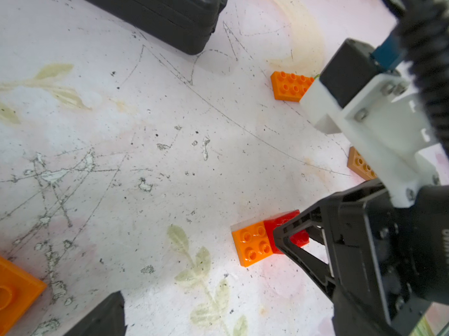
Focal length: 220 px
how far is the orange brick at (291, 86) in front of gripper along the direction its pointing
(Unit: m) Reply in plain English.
The orange brick at (291, 86) lies ahead of the gripper tips, along the gripper axis, by 0.235 m.
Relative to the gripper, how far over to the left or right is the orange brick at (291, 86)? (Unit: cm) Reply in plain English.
Lining my fingers up with the orange brick at (291, 86) takes a sideways move of 7.8 cm to the right.
